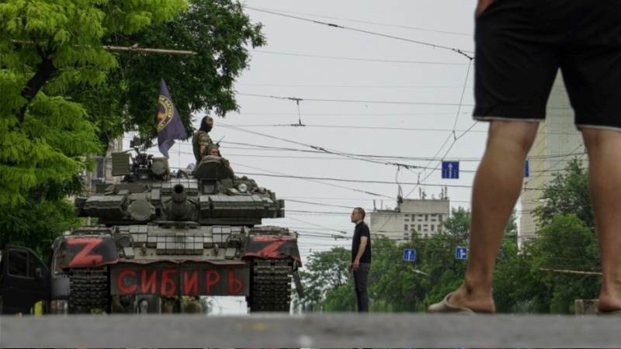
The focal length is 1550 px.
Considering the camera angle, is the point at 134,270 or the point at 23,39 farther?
the point at 23,39

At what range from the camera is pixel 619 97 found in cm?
514

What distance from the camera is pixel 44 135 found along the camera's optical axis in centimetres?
2722

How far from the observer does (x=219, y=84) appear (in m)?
43.0

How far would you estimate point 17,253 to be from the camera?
880 inches

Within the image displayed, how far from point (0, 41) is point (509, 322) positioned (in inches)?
863

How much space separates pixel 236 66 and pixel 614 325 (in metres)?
40.2

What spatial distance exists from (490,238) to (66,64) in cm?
2105

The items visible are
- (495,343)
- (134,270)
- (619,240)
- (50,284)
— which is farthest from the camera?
(50,284)

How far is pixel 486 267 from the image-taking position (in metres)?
4.96

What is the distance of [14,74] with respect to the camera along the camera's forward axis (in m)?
25.2

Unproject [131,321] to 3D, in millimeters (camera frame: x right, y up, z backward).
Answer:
(-379, -312, -3285)

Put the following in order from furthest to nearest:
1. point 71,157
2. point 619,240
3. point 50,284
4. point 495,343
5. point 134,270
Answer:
point 71,157 > point 50,284 > point 134,270 > point 619,240 > point 495,343

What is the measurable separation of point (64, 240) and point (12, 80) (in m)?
6.95

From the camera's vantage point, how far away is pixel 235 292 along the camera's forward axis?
19.4m

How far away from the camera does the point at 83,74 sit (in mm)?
26344

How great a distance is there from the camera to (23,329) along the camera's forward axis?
3217mm

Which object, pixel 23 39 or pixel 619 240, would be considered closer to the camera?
pixel 619 240

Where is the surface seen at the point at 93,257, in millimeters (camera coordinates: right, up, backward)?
(-2601, -991, -18578)

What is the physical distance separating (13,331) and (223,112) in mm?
40272

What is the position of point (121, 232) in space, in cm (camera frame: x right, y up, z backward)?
(-241, -74, -1973)

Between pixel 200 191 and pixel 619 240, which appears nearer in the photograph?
pixel 619 240

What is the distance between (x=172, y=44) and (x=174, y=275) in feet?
75.5
